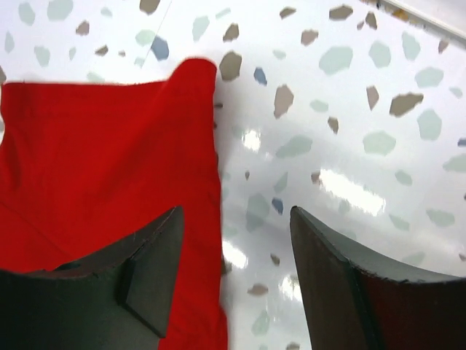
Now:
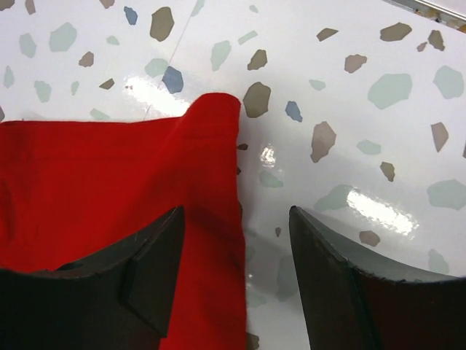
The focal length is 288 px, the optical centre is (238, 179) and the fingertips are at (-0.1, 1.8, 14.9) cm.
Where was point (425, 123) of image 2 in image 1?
[362, 86]
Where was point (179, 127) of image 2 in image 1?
[165, 89]
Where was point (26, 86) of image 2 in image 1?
[26, 51]
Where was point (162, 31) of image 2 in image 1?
[150, 5]
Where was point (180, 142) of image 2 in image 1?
[167, 100]
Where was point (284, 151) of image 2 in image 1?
[252, 109]
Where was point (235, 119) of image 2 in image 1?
[212, 82]
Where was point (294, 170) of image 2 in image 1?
[260, 125]
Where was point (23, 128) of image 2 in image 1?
[25, 88]
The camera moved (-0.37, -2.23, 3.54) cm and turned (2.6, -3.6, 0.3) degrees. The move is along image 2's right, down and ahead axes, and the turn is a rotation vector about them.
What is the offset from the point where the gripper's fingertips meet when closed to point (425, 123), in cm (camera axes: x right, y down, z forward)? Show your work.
Match in image 1: (362, 86)
Lens distortion: small
Without the rotation = (362, 86) rotated by (-2.6, 3.6, -0.3) degrees = (382, 97)
Shift in x = 382 - 425 = -43 px
Pixels from centre = 382 - 238 = 144 px
Depth = (focal length · move right - pixels from centre · move ahead) / shift = (288 · (-0.37) - 144 · 3.54) / (-43) = (-106.56 - 509.76) / (-43) = -616.32 / (-43) = 14.3 cm
Right of the camera = (x - centre x) · depth / focal length = (425 - 238) · 14.3 / 288 = 9.3 cm
Down from the camera = (y - centre y) · depth / focal length = (123 - 179) · 14.3 / 288 = -2.8 cm
Offset = (right, down, depth) - fingertips = (9.3, -2.8, 14.3) - (-0.1, 1.8, 14.9) = (9.4, -4.6, -0.6) cm
Between the fingers? no
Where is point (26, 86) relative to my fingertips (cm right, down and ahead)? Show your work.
Match in image 1: (26, 51)
Lens distortion: small
Without the rotation = (26, 51) rotated by (-2.6, 3.6, -0.3) degrees = (56, 72)
Shift in x = 56 - 26 = 30 px
Pixels from centre = 56 - 238 = -182 px
Depth = (focal length · move right - pixels from centre · move ahead) / shift = (288 · (-0.37) - (-182) · 3.54) / 30 = (-106.56 - (-644.28)) / 30 = 537.72 / 30 = 17.9 cm
Right of the camera ≈ -13.4 cm
Down from the camera ≈ -5.9 cm
Offset = (right, down, depth) - fingertips = (-13.4, -5.9, 17.9) - (-0.1, 1.8, 14.9) = (-13.3, -7.7, 3.0) cm
Between the fingers? no
